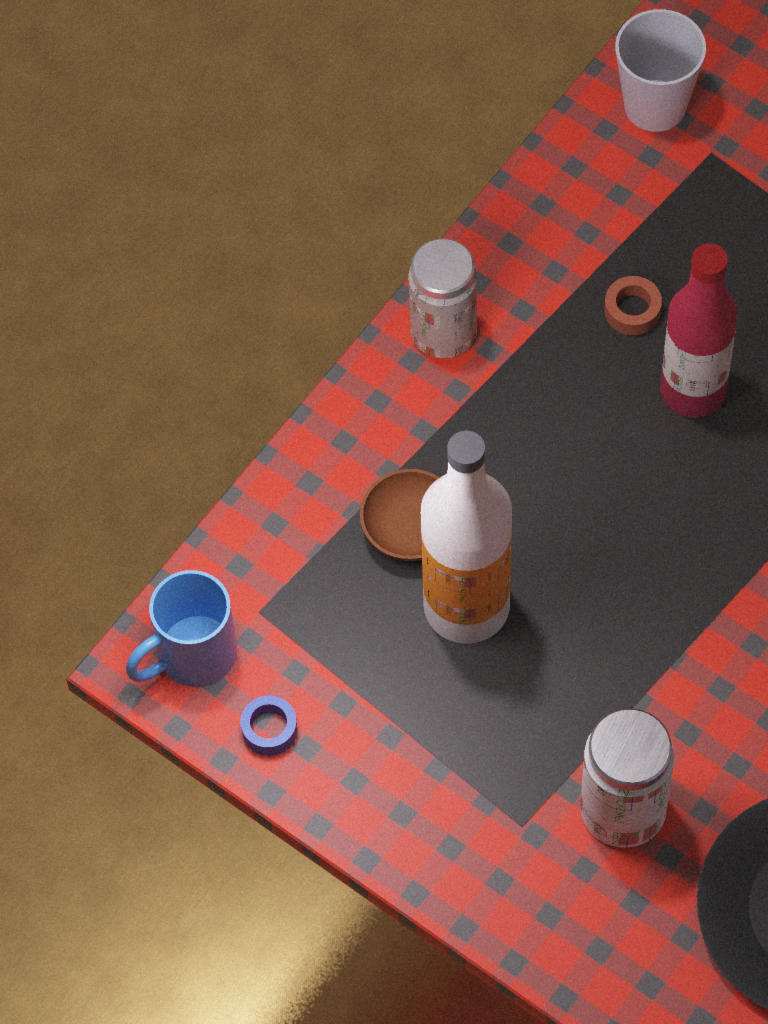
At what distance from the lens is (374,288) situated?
410.2cm

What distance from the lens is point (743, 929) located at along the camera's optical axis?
2.770m

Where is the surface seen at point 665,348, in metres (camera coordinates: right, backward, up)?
(0.249, -2.931, 0.145)

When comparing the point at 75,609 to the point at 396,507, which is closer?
the point at 396,507

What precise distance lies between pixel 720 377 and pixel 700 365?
4.1 centimetres

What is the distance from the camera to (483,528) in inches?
107.05

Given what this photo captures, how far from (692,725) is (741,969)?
227 millimetres

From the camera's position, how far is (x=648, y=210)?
3090 mm

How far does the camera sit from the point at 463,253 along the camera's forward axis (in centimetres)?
293.3

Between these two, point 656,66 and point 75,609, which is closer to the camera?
point 656,66

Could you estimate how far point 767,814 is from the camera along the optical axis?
110.55 inches

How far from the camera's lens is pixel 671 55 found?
122.63 inches

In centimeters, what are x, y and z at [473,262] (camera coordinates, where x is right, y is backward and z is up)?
(7.9, -293.0, 22.1)

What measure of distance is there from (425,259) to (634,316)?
0.705 ft

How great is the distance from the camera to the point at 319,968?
371.6cm

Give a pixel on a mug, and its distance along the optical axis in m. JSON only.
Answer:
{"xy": [188, 631], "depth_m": 2.907}

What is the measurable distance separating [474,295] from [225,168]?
1286mm

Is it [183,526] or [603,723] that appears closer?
[603,723]
